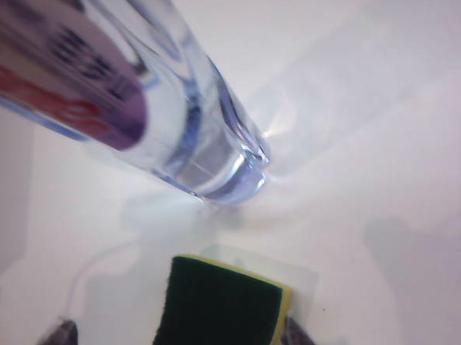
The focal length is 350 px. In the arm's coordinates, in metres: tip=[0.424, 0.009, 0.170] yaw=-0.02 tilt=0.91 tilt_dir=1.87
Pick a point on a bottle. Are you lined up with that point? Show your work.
Bottle: pixel (112, 70)
Spot straight below the gripper: (275, 307)
Offset right in the image ≈ -0.010 m
Offset up in the image ≈ 0.064 m
Image right, in the arm's axes = (cos(yaw), sin(yaw)) = (cos(-0.02), sin(-0.02)) = (1.000, -0.020)
Image up, in the arm's axes = (-sin(yaw), cos(yaw)) = (0.020, 1.000)
Move = offset right · image right + offset up · image up = -0.010 · (1.000, -0.020) + 0.064 · (0.020, 1.000) = (-0.009, 0.064) m
Target = tip + move = (0.424, 0.009) + (-0.009, 0.064) = (0.415, 0.073) m
Distance to move = √((-0.009)² + 0.064²) = 0.065 m
Lined up (within 0.02 m)? 0.065 ≥ 0.02, so no
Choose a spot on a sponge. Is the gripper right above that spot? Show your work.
Sponge: pixel (223, 315)
Spot straight below the gripper: (275, 307)
Offset right in the image ≈ -0.029 m
Offset up in the image ≈ -0.005 m
Image right, in the arm's axes = (cos(yaw), sin(yaw)) = (cos(-0.02), sin(-0.02)) = (1.000, -0.020)
Image up, in the arm's axes = (-sin(yaw), cos(yaw)) = (0.020, 1.000)
Move = offset right · image right + offset up · image up = -0.029 · (1.000, -0.020) + (-0.005) · (0.020, 1.000) = (-0.029, -0.004) m
Target = tip + move = (0.424, 0.009) + (-0.029, -0.004) = (0.395, 0.005) m
Distance to move = √((-0.029)² + (-0.004)²) = 0.029 m
Lined up (within 0.02 m)? 0.029 ≥ 0.02, so no
